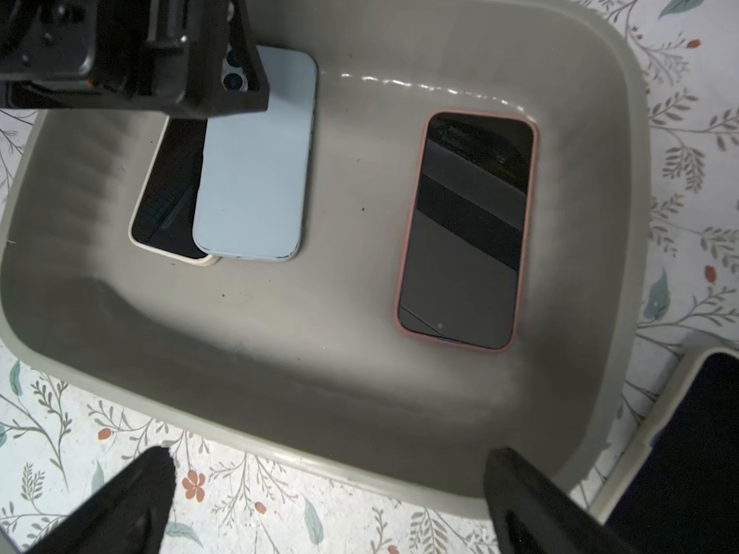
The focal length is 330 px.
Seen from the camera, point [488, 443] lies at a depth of 0.201 m.
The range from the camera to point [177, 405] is 0.164 m.
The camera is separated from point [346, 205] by 0.242 m.
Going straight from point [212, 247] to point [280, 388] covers 0.102 m.
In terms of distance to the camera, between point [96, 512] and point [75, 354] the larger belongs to point [75, 354].
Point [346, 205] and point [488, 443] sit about 0.169 m from each other.
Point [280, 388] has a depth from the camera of 0.215 m.
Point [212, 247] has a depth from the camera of 0.221 m.
